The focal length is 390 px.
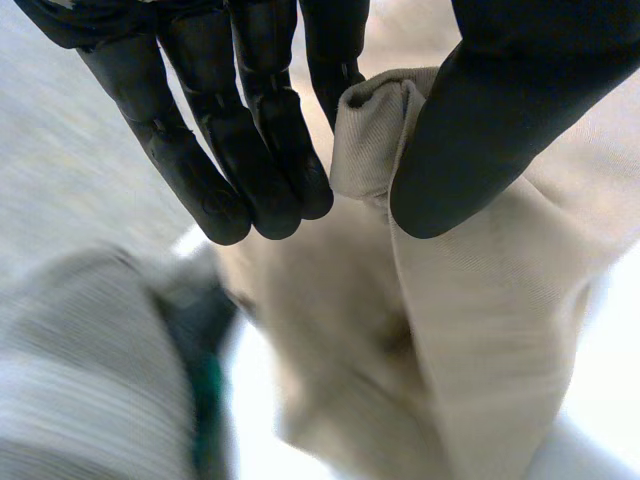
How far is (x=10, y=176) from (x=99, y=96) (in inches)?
6.19

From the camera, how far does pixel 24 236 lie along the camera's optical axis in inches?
21.21

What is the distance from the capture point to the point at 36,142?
51.9 centimetres

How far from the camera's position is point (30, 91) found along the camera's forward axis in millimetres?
504

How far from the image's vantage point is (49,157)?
529 mm

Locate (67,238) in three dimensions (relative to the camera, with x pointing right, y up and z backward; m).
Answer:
(-0.366, 0.007, -0.562)

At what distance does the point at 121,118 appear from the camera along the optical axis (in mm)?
557

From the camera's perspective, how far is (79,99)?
0.529 meters

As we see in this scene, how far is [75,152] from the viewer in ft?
1.775

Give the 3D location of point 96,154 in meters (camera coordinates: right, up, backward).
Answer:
(-0.319, 0.126, -0.553)

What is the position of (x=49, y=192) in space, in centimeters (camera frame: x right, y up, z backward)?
(-37.6, 7.1, -53.9)

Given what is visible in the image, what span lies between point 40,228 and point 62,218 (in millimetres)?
30

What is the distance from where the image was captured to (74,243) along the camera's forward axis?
1.863ft

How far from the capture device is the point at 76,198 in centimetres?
55.5

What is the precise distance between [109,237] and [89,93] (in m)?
0.204
